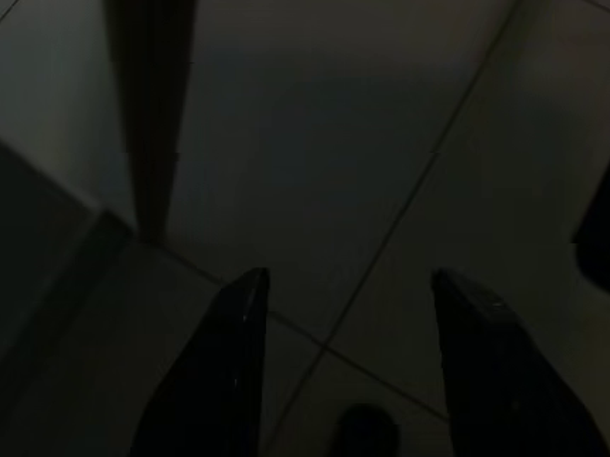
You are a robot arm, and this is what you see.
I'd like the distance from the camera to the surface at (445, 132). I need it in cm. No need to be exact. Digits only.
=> 71
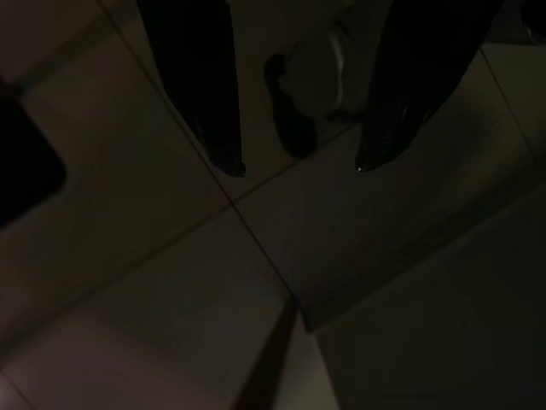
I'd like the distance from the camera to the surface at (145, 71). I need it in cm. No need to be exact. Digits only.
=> 63
